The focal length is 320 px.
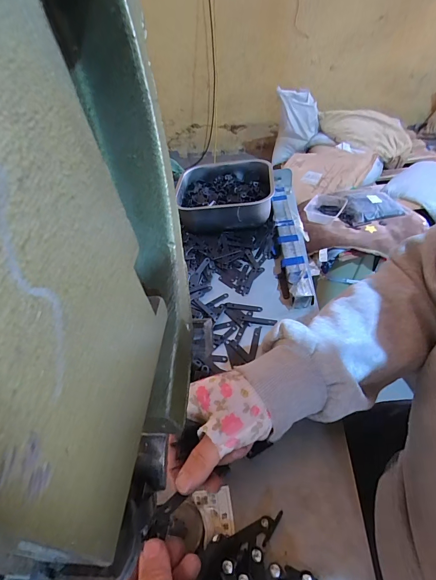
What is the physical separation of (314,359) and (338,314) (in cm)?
6.7

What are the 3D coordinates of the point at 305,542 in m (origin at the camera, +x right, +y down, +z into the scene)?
(0.072, 0.208, 0.267)

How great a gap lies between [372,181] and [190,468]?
6.640 feet

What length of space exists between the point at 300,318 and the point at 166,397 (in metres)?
0.287

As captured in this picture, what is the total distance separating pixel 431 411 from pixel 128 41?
341 millimetres

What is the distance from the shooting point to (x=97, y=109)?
5.75 inches

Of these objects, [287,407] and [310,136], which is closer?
[287,407]

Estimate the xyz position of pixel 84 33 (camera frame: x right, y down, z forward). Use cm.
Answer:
(-5.4, -10.3, 13.0)

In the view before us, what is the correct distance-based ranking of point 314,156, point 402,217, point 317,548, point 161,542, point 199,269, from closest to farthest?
1. point 161,542
2. point 317,548
3. point 199,269
4. point 402,217
5. point 314,156

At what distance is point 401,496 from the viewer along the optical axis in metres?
0.346

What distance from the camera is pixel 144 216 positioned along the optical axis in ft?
0.532

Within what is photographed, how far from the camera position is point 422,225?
96.9cm

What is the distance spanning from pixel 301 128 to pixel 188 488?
92.92 inches

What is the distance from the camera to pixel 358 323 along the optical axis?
11.90 inches

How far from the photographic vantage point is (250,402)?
25.2 centimetres

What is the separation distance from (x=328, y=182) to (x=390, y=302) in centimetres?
178.1

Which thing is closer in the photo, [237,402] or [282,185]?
[237,402]

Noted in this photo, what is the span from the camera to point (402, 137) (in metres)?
1.965

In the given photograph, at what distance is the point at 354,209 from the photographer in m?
1.073

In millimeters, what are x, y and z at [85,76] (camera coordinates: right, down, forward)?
(-57, -92, 139)

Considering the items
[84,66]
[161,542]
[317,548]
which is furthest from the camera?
[317,548]

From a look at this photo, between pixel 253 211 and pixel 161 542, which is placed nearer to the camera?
pixel 161 542

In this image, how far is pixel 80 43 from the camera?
0.132 m
